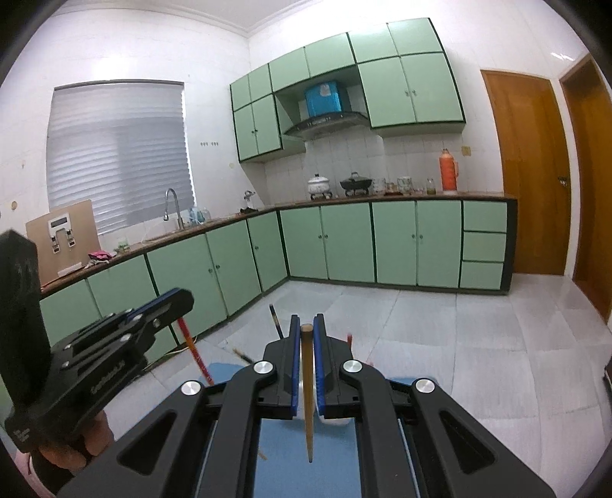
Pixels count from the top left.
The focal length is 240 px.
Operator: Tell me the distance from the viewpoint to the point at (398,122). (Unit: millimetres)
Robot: 1487
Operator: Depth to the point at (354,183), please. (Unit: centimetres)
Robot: 196.7
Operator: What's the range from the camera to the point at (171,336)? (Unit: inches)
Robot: 53.4
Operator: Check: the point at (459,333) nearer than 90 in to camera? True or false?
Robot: true
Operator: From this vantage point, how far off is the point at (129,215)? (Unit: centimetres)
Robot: 147.1
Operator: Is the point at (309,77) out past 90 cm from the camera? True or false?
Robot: true
